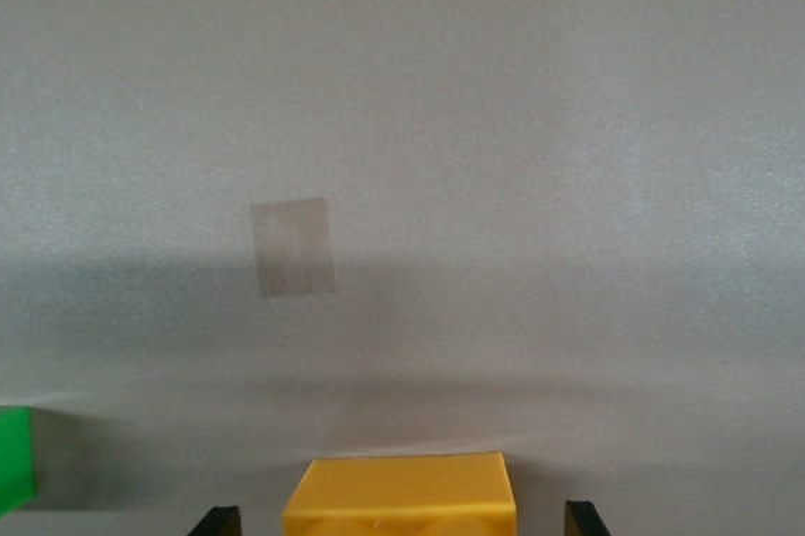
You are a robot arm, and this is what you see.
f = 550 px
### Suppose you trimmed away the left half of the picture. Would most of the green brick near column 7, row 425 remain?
No.

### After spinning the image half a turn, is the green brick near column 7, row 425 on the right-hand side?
Yes.

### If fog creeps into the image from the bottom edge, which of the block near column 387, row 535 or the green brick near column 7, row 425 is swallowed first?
The block.

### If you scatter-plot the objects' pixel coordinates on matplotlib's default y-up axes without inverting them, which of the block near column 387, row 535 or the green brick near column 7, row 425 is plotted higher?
The block.

